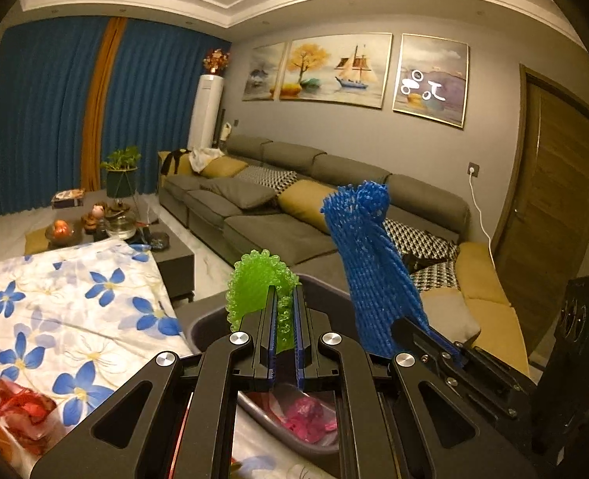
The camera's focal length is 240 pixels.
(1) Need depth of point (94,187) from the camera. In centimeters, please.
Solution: 214.9 centimeters.
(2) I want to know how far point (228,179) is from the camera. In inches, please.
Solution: 78.1 inches.
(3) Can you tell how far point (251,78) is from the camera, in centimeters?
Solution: 252.8 centimeters.
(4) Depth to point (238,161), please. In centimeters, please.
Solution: 233.9 centimeters.
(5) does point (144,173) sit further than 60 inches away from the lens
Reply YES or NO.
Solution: YES.
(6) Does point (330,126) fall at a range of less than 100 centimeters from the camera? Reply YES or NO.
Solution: NO.
